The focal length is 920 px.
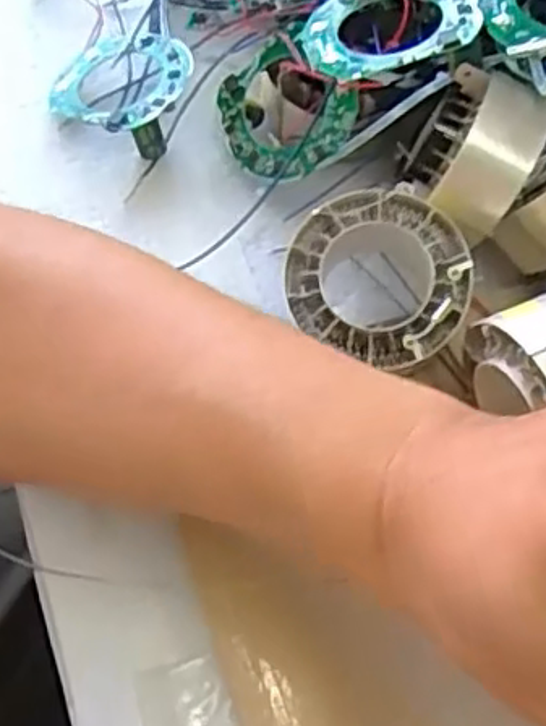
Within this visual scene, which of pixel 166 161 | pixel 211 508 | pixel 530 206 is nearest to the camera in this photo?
pixel 211 508

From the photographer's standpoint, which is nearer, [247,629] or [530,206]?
[247,629]

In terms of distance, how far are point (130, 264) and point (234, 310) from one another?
3.8cm

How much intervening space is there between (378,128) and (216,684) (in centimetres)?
22.1

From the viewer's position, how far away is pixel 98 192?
0.389m

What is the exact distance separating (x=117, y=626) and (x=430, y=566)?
0.409 ft

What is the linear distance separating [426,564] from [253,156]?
22.2cm

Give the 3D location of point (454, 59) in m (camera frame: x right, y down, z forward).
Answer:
(0.067, -0.113, 0.343)

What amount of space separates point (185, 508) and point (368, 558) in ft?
0.215

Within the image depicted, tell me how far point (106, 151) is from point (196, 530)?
187 millimetres

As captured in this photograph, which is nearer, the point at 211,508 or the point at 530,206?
the point at 211,508

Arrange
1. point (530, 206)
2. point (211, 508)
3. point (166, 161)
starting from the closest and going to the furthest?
point (211, 508)
point (530, 206)
point (166, 161)

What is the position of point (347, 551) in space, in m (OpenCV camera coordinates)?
(0.019, 0.049, 0.251)

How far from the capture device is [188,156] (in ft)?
1.337

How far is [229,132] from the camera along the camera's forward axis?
1.319ft

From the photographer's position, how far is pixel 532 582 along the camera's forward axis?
0.650ft

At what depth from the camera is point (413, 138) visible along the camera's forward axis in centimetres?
39.3

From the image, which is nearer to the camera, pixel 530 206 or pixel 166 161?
pixel 530 206

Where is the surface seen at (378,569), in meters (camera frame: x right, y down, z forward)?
(0.027, 0.053, 0.248)

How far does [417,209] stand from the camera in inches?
13.58

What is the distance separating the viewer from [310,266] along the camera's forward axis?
33.8 cm

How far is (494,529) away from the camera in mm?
207

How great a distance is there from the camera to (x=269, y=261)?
1.276 ft
